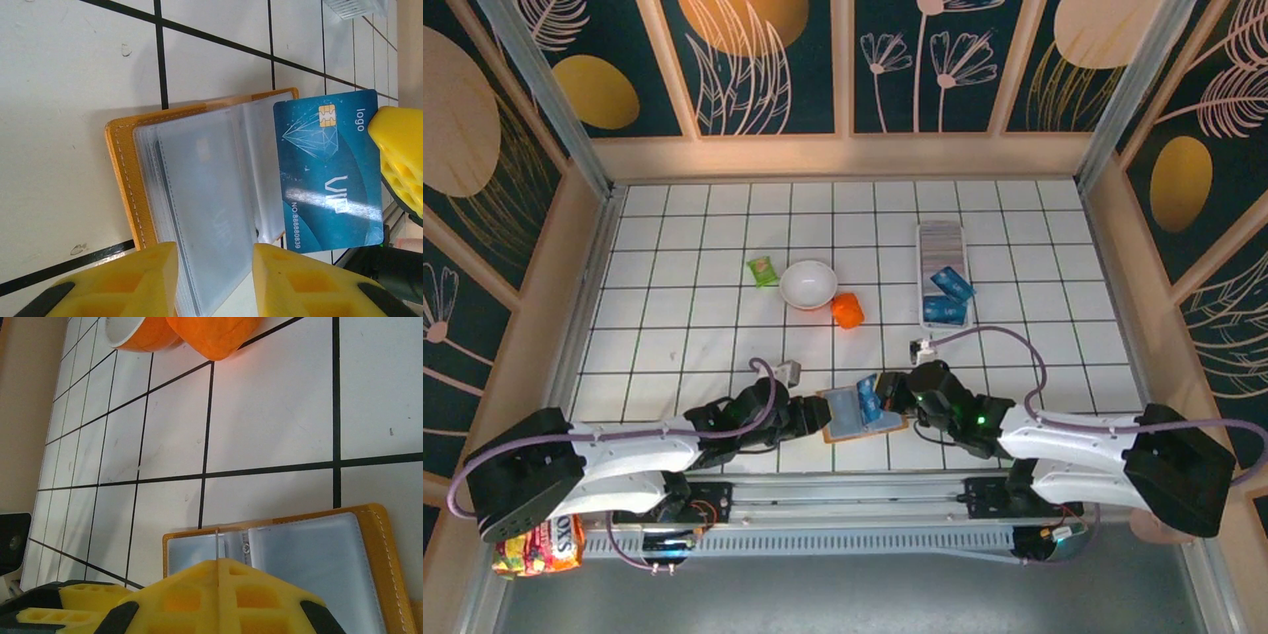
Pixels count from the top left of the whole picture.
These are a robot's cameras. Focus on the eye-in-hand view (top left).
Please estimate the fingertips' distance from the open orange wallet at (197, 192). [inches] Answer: 1.4 inches
